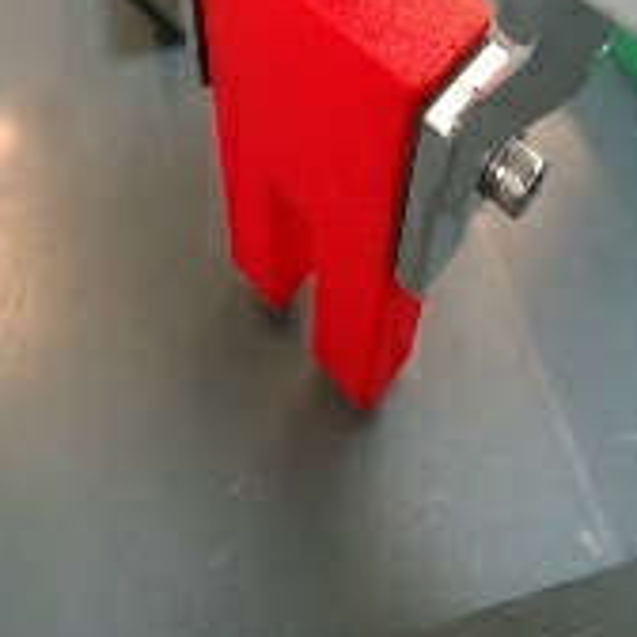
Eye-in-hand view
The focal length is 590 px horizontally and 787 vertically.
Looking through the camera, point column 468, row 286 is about 22 cm away.
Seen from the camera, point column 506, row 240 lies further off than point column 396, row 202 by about 10 cm.
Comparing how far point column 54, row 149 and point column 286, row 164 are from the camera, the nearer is point column 286, row 164.
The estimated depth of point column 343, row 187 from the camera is 13 cm.
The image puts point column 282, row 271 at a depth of 19 cm.
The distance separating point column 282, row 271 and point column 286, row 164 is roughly 5 cm.
